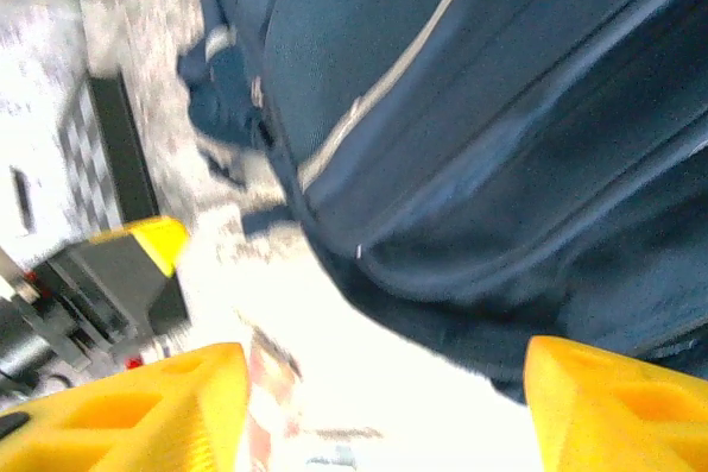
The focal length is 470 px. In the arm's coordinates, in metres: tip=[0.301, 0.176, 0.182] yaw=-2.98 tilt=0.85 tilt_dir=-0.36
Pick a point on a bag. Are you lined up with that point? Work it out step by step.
Bag: at (497, 100)
Spot straight below the gripper: (571, 275)
Gap right in the image ≈ -0.022 m
Gap up in the image ≈ 0.060 m
Image right, in the arm's axes = (cos(yaw), sin(yaw)) = (cos(-2.98), sin(-2.98)) = (-0.987, -0.161)
Image up, in the arm's axes = (-sin(yaw), cos(yaw)) = (0.161, -0.987)
Move = gap right · image right + gap up · image up = -0.022 · (-0.987, -0.161) + 0.060 · (0.161, -0.987) = (0.031, -0.056) m
Target = tip + move = (0.301, 0.176) + (0.031, -0.056) = (0.332, 0.120) m
Length of the move = √(0.031² + (-0.056)²) = 0.064 m
Lined up (within 0.02 m)? 0.064 ≥ 0.02, so no
